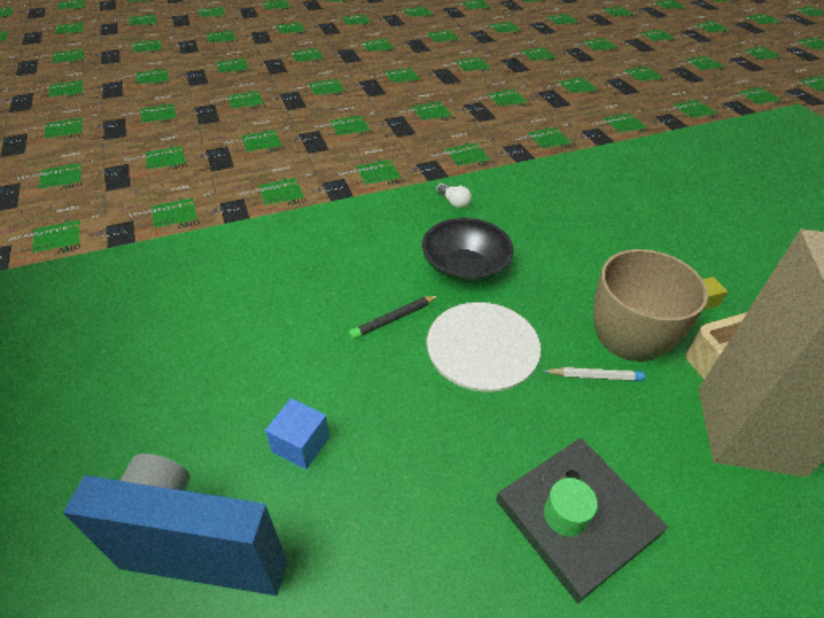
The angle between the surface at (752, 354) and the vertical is 0 degrees.
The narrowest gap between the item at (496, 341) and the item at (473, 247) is 21 mm.
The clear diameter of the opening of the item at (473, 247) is 86 mm.
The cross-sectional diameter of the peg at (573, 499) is 31 mm.
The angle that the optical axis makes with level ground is 46 degrees.
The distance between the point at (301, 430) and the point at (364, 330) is 131 mm.
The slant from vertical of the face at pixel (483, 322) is 90 degrees.
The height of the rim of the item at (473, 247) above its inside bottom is 23 mm.
